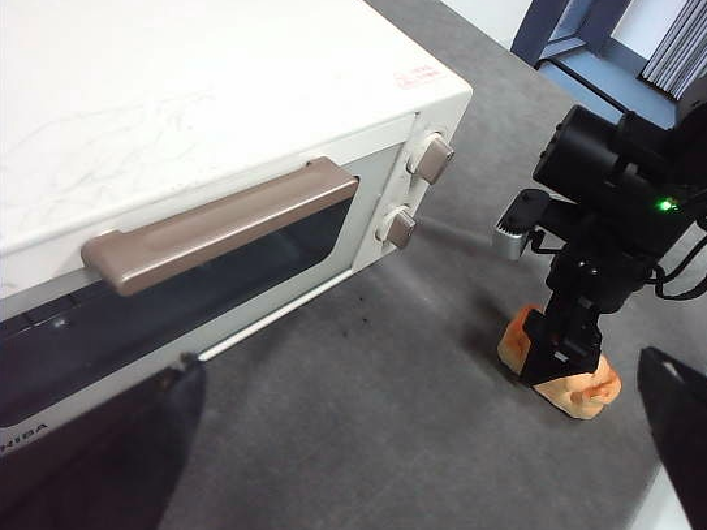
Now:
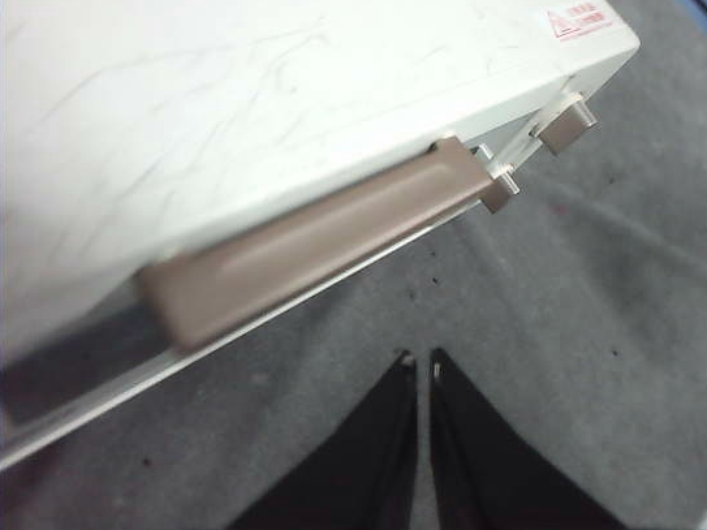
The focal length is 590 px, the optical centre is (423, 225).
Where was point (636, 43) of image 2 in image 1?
[468, 90]
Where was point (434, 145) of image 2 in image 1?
[309, 163]
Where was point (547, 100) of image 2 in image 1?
[406, 134]
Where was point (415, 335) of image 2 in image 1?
[351, 365]
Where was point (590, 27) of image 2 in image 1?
[428, 80]
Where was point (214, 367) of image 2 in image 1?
hidden
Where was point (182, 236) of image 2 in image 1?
[112, 214]
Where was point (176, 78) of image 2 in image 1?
[104, 124]
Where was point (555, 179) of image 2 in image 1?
[465, 230]
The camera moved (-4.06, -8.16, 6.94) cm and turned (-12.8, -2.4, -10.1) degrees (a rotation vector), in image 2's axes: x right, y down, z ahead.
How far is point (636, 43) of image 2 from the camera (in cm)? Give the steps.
Match in image 1: (468, 90)
Lens distortion: small
With the camera's turn undone = (468, 90) rotated by (12.8, 2.4, 10.1) degrees = (535, -46)
Parallax in x = 535 − 636 = -101 px
Pixels from centre = 535 − 423 = 112 px
Depth = (focal length × move right − pixels from centre × move ahead) ÷ parallax = (590 × (-4.06) − 112 × 6.94) ÷ (-101) = (-2395.4 − 777.28) ÷ (-101) = -3172.68 ÷ (-101) = 31.4 cm
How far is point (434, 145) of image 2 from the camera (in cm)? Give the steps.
Match in image 1: (309, 163)
Lens distortion: small
With the camera's turn undone = (309, 163) rotated by (12.8, 2.4, 10.1) degrees = (354, 8)
Parallax in y = 8 − 145 = -137 px
Pixels from centre = 8 − 225 = -217 px
Depth = (focal length × move down − pixels from centre × move ahead) ÷ parallax = (590 × (-8.16) − (-217) × 6.94) ÷ (-137) = (-4814.4 − (-1505.98)) ÷ (-137) = -3308.42 ÷ (-137) = 24.1 cm
